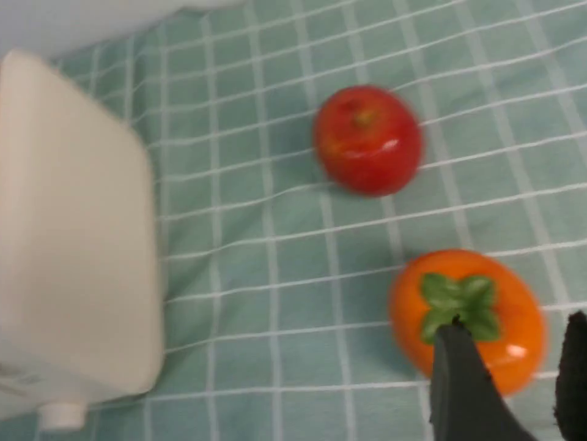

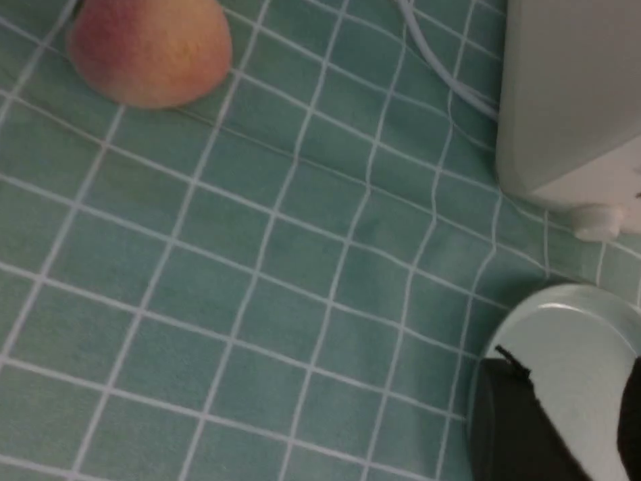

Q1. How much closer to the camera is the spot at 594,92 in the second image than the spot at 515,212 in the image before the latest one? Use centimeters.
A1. 7.1

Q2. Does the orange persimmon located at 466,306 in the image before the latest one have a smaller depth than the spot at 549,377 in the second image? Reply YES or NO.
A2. YES

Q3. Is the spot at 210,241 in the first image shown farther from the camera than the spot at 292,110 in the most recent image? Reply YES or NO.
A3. YES

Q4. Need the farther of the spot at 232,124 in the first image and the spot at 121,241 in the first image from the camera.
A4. spot at 232,124 in the first image

